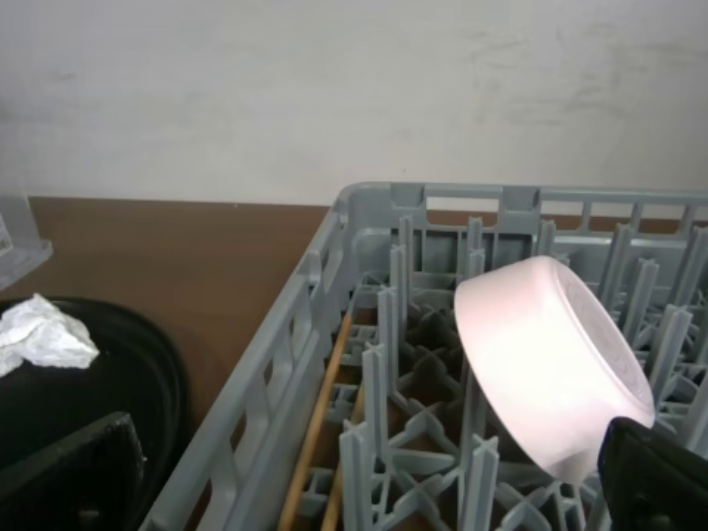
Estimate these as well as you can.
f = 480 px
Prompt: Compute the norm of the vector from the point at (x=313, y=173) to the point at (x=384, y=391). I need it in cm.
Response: roughly 43.3 cm

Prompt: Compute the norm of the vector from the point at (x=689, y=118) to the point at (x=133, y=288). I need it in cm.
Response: roughly 62.4 cm

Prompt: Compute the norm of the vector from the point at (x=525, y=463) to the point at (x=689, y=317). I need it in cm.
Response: roughly 12.1 cm

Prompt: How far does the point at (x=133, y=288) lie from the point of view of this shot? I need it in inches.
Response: roughly 19.3 in

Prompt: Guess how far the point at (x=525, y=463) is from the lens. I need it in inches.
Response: roughly 10.4 in

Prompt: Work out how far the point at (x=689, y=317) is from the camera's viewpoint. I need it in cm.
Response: roughly 25.7 cm

